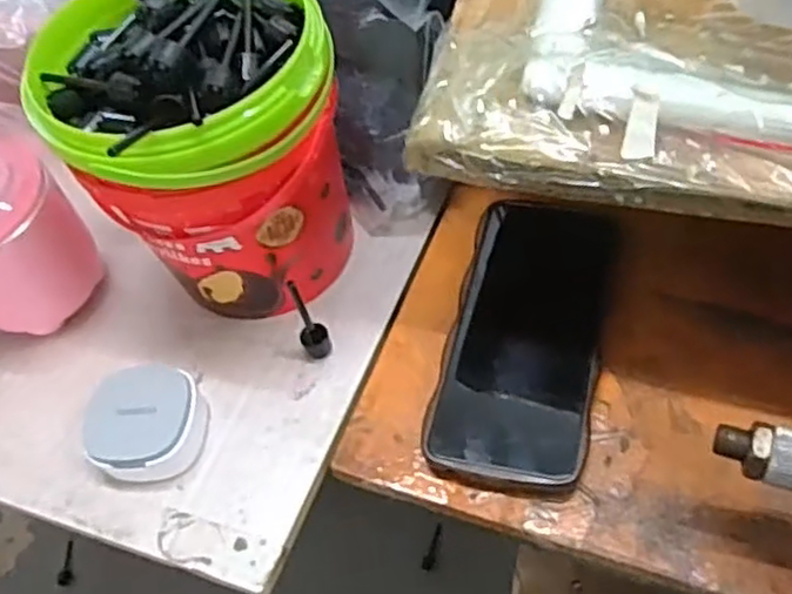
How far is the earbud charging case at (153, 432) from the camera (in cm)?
39.9
